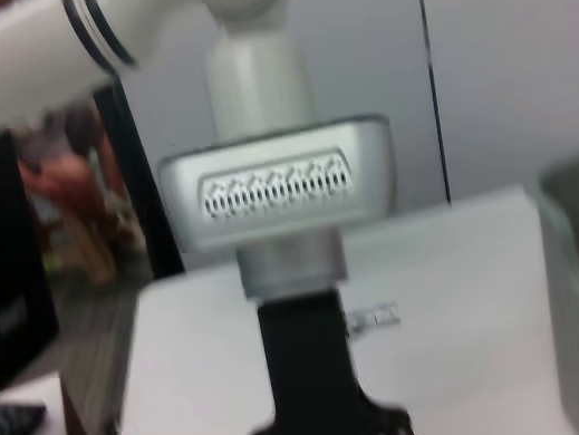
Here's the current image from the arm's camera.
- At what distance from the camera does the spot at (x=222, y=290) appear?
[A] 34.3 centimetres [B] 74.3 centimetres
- B
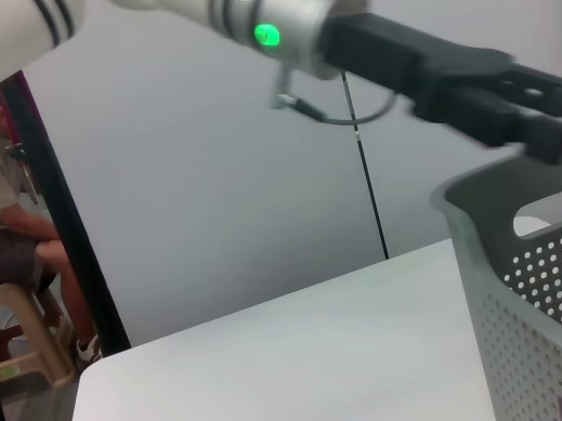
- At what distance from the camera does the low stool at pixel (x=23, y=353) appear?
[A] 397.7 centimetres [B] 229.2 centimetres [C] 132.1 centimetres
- B
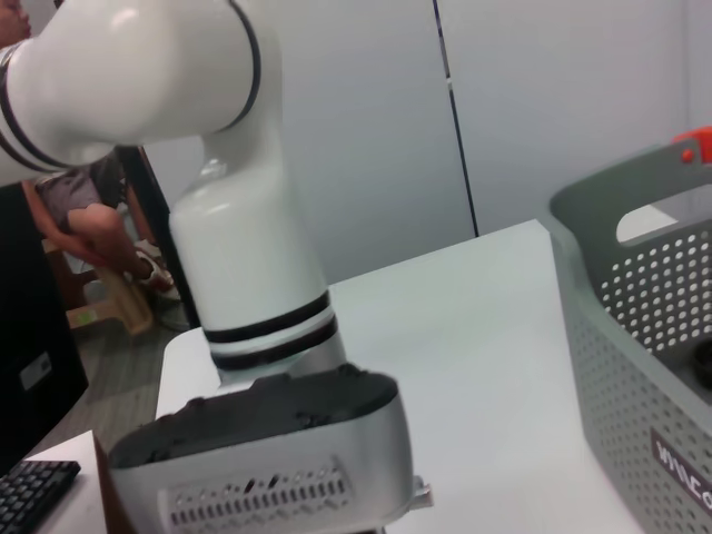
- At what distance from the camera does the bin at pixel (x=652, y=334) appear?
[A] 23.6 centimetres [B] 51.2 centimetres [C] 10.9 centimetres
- B
